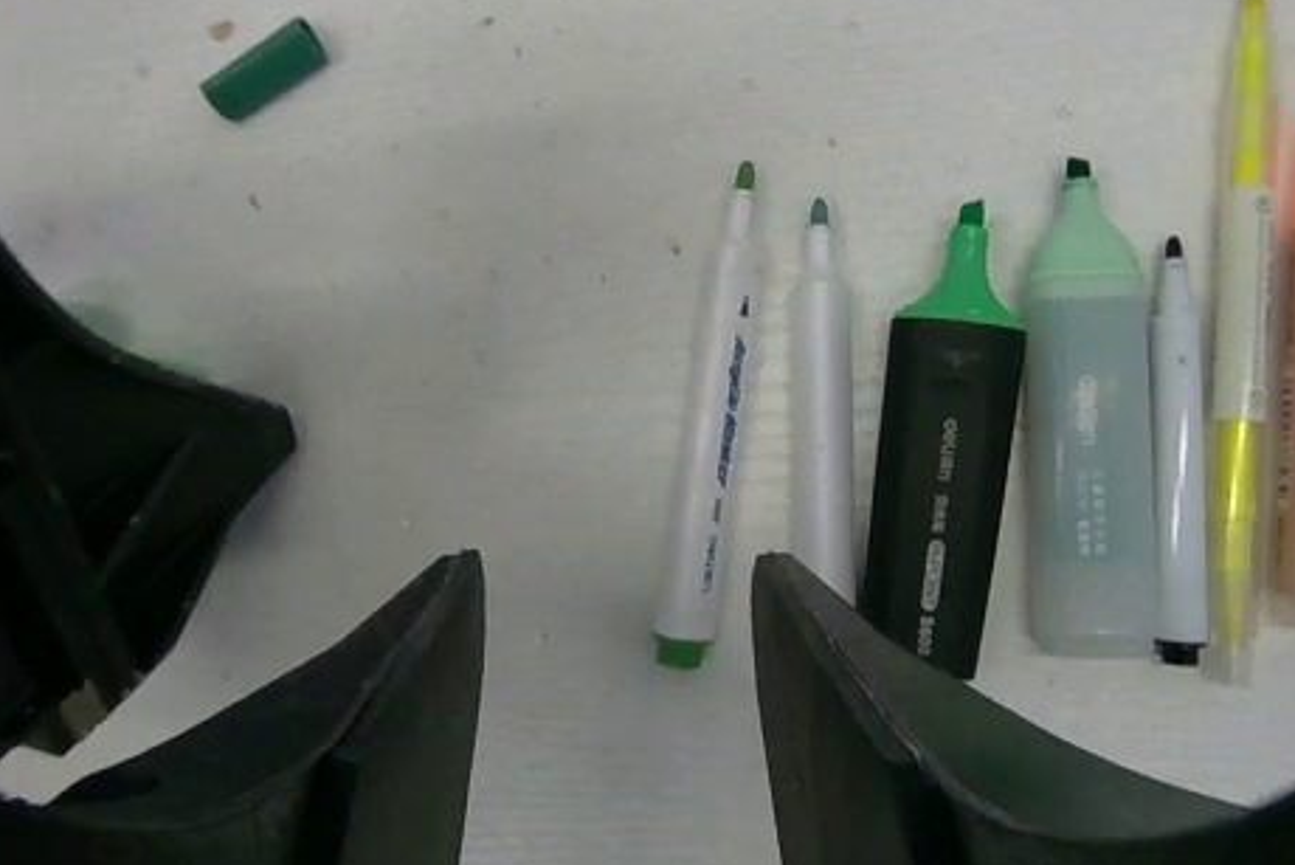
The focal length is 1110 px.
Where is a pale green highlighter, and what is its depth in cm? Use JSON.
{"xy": [1088, 429], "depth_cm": 22.2}
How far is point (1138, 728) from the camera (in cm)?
22.5
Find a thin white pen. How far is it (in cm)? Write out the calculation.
Pixel: (1180, 455)
Edges: (1177, 237), (1182, 660)
Size in the image = sqrt((1182 - 1177)**2 + (660 - 237)**2) = 423 px
True size ~ 8.6 cm
Depth = focal length * true size / size in the image = 1110 * 8.6 / 423 = 22.6 cm
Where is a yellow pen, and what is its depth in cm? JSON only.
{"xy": [1242, 359], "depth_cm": 22.2}
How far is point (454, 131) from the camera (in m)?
0.27
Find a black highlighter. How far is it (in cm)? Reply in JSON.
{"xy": [947, 455], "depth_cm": 22.5}
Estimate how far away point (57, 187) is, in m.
0.29
